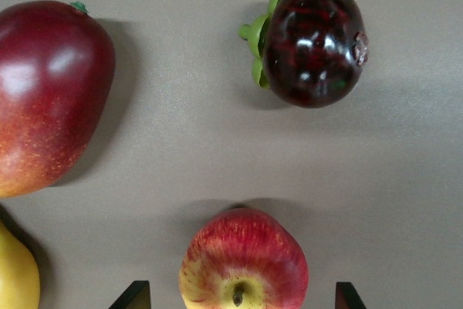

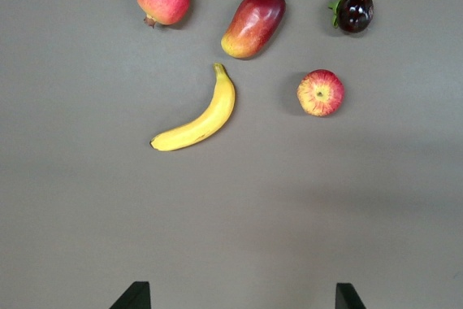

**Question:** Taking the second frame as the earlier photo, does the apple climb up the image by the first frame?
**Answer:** no

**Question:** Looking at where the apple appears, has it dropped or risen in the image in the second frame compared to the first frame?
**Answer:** risen

